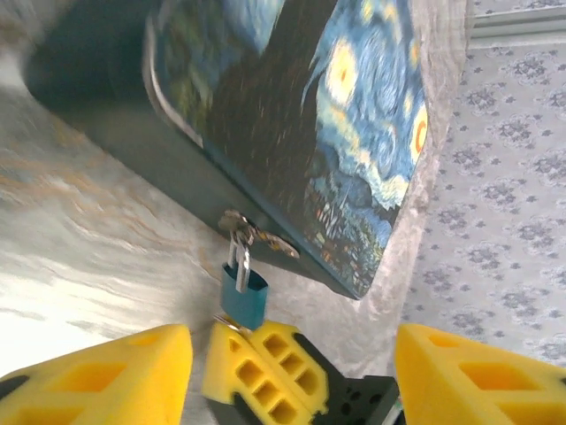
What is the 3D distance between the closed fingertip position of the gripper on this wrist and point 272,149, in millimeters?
55

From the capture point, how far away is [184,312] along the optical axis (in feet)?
0.617

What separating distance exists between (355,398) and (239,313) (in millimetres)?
82

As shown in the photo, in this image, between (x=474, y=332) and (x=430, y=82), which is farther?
(x=474, y=332)

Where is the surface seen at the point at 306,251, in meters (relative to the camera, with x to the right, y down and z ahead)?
(0.007, 0.015, 0.133)

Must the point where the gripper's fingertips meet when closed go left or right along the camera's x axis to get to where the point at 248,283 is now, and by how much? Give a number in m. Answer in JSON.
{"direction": "left", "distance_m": 0.018}

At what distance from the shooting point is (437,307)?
625 millimetres

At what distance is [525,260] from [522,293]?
0.054m

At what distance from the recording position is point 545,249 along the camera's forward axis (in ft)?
1.829

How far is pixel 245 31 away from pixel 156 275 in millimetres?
125

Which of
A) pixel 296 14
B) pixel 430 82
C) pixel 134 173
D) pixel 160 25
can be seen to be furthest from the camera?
pixel 430 82

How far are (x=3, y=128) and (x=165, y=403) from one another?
0.100m

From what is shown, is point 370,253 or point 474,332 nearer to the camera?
point 370,253

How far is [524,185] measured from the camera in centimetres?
58.8

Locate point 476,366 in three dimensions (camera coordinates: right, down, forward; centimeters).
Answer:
(3.8, 3.1, 6.9)

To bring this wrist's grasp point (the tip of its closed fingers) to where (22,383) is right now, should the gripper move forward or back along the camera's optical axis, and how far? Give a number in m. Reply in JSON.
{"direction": "back", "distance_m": 0.032}

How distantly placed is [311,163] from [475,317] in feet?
1.968

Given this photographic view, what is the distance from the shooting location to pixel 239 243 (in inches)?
5.84

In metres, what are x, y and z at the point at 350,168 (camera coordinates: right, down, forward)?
(0.027, -0.019, 0.146)

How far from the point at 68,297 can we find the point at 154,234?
0.043m

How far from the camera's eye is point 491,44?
25.64 inches

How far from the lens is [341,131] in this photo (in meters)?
0.134

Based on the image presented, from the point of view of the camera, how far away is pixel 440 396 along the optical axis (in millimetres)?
66

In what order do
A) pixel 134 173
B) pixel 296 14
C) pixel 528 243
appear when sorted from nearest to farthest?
pixel 296 14
pixel 134 173
pixel 528 243

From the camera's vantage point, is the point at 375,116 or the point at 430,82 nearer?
the point at 375,116

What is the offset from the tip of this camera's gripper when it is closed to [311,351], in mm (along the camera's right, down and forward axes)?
(12, 38, 89)

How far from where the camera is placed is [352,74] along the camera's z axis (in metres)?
0.132
